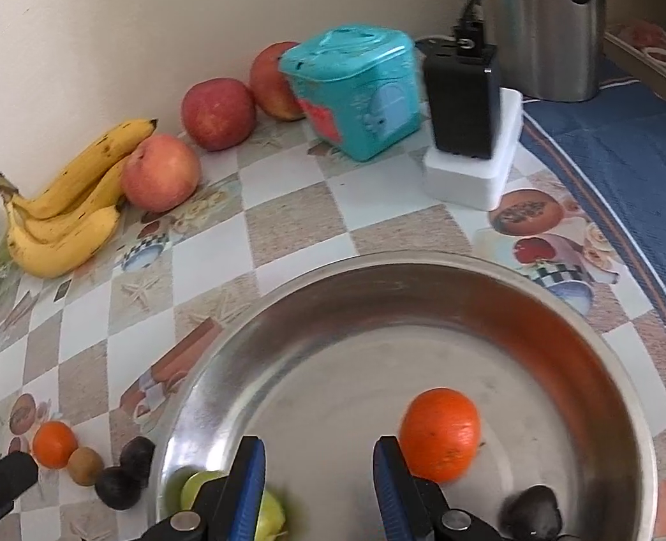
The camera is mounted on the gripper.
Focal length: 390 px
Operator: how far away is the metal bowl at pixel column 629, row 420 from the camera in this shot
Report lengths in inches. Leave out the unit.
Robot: 4.6
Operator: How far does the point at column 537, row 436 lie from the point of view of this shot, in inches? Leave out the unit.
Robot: 6.0
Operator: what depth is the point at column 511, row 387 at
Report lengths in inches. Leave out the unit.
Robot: 6.6
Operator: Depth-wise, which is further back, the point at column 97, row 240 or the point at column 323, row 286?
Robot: point at column 97, row 240
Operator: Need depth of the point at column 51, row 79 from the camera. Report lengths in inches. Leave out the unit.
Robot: 12.5
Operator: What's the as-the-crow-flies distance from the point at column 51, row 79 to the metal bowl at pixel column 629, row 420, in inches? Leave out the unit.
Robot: 21.6
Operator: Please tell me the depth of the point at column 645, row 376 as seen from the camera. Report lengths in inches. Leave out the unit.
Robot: 5.9
